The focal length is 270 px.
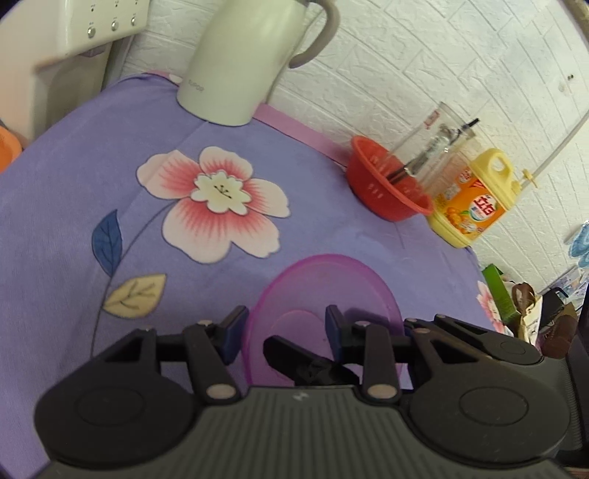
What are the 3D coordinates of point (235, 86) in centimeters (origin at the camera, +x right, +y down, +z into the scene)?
(-9.2, -21.3, 31.8)

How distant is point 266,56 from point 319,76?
6.41 inches

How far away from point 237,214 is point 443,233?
1.560 feet

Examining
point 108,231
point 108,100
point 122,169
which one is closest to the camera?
point 108,231

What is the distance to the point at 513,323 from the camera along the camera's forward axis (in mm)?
704

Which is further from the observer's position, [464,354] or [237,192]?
[237,192]

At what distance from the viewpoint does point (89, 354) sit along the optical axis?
119 mm

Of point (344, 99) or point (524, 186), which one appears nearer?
point (344, 99)

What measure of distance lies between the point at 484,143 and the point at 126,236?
0.685 m

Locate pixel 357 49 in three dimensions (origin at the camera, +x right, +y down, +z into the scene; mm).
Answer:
(95, -343, 387)

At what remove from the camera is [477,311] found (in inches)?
17.80

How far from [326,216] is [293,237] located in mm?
78

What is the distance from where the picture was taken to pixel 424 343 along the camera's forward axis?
0.285ft

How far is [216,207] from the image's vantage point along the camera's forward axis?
0.832ft

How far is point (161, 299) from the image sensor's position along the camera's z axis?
17.1 centimetres

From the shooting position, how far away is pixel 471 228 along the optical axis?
537 millimetres

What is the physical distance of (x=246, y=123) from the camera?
0.395 m

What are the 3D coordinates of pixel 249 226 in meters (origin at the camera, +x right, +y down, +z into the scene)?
(-0.052, -0.018, 0.262)

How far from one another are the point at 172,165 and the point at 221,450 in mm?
271

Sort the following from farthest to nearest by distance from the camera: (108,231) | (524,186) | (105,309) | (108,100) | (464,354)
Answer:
(524,186) → (108,100) → (108,231) → (105,309) → (464,354)

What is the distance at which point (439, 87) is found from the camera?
0.427 m

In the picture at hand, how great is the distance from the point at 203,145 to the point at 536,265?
125.5 centimetres

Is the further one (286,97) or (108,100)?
(286,97)
